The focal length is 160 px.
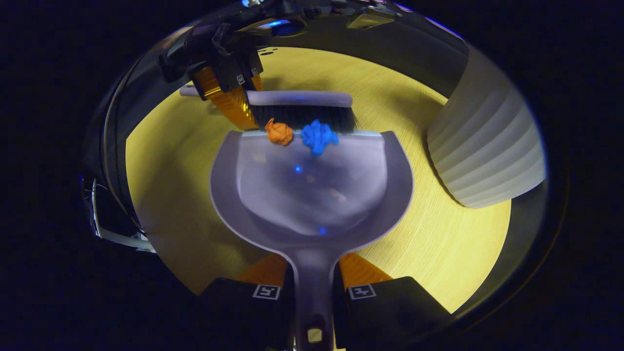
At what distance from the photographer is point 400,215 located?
0.362 feet

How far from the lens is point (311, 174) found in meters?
0.169

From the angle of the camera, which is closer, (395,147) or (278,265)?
(278,265)

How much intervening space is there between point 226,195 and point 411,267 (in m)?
0.238

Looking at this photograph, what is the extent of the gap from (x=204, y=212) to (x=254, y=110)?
167 mm

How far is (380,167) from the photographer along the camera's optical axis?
16.6cm

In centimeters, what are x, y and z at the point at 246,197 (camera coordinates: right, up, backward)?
(-7.4, -2.3, -16.2)

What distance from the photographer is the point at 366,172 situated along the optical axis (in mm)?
165

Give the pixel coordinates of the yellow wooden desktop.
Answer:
(438,244)

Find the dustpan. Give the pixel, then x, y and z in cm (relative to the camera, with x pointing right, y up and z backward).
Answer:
(312, 195), at (0.0, -1.9, -16.1)

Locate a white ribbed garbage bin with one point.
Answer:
[487,151]

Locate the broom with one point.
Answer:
(299,100)

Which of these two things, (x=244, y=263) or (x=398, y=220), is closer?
(x=398, y=220)

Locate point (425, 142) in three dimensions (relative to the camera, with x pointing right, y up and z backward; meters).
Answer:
(0.188, 0.071, -0.204)

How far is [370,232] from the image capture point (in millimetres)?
121

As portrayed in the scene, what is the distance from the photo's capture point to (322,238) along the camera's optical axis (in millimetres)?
140

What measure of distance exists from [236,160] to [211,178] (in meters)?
0.050

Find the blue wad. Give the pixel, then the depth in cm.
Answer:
[318, 136], 17.0 cm

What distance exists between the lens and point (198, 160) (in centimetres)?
20.4

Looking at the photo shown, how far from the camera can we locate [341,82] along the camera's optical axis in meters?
0.264

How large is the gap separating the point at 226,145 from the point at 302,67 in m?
0.320

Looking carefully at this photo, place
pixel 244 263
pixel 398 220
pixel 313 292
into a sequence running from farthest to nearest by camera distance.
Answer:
pixel 244 263 > pixel 398 220 > pixel 313 292
